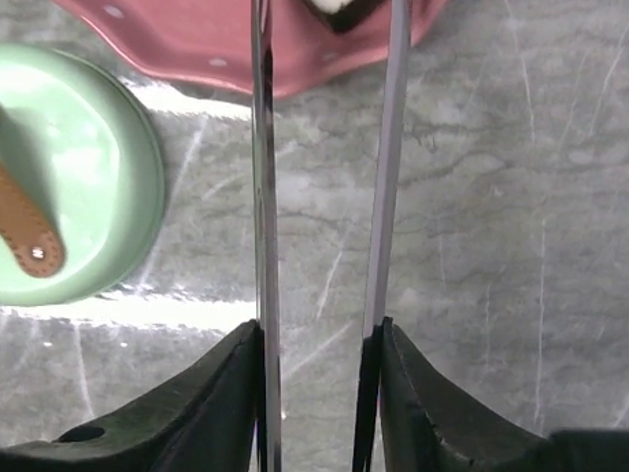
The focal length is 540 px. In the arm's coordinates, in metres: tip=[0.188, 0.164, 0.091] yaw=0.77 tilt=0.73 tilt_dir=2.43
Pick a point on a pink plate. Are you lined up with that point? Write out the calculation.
Pink plate: at (163, 13)
Where the gripper would land, going straight down: (344, 283)
Error right in the image ~ -0.070 m
Error up in the image ~ 0.110 m
Image right, in the arm's axes = (cos(yaw), sin(yaw)) = (cos(0.77), sin(0.77)) = (0.718, 0.696)
Image up, in the arm's axes = (-sin(yaw), cos(yaw)) = (-0.696, 0.718)
Move = error right * image right + error up * image up = -0.070 * (0.718, 0.696) + 0.110 * (-0.696, 0.718) = (-0.127, 0.030) m
New position = tip + move = (0.188, 0.164) + (-0.127, 0.030) = (0.061, 0.194) m
Distance to move = sqrt((-0.127)**2 + 0.030**2) = 0.130 m
Lined up (within 0.02 m)? 0.130 >= 0.02, so no
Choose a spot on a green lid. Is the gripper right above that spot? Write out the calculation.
Green lid: at (26, 170)
Where the gripper would land, going straight down: (344, 283)
Error right in the image ~ -0.120 m
Error up in the image ~ 0.047 m
Image right, in the arm's axes = (cos(yaw), sin(yaw)) = (cos(0.77), sin(0.77)) = (0.718, 0.696)
Image up, in the arm's axes = (-sin(yaw), cos(yaw)) = (-0.696, 0.718)
Move = error right * image right + error up * image up = -0.120 * (0.718, 0.696) + 0.047 * (-0.696, 0.718) = (-0.119, -0.050) m
New position = tip + move = (0.188, 0.164) + (-0.119, -0.050) = (0.069, 0.114) m
Distance to move = sqrt((-0.119)**2 + (-0.050)**2) = 0.129 m
Lined up (within 0.02 m)? 0.129 >= 0.02, so no
